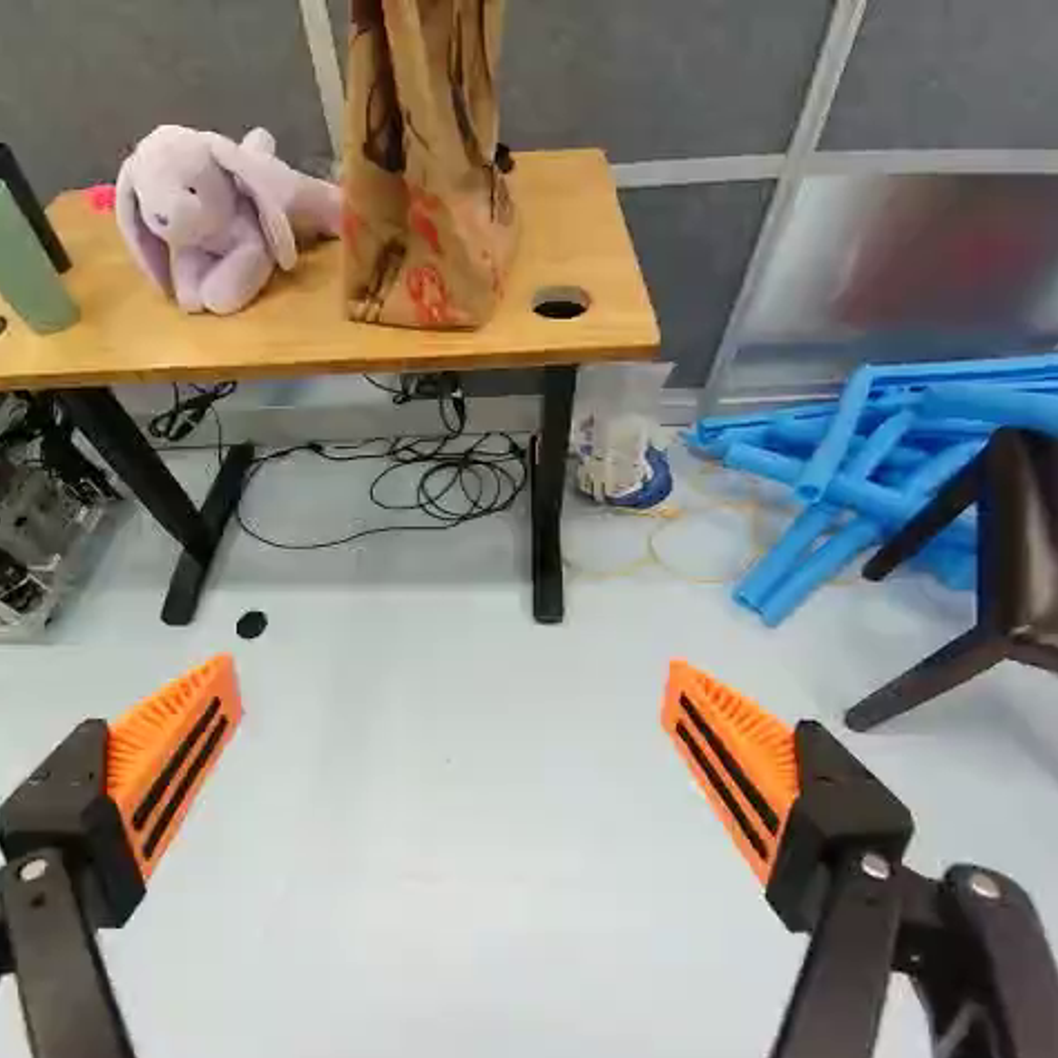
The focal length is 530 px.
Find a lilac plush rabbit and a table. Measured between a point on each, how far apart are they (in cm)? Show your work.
Lilac plush rabbit: pixel (210, 217), depth ≈ 65.2 cm
Table: pixel (583, 213), depth ≈ 82.1 cm
Gap in the image plane ≈ 51.0 cm
Depth gap = 82.1 - 65.2 = 16.9 cm
Straight-line distance = √(gap in the image plane² + depth gap²) = √(51.0² + 16.9²) = 53.7 cm
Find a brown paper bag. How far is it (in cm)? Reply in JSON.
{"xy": [427, 166], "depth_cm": 51.1}
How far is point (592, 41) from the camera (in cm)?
87.2
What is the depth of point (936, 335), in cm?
131.2
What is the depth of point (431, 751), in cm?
106.5
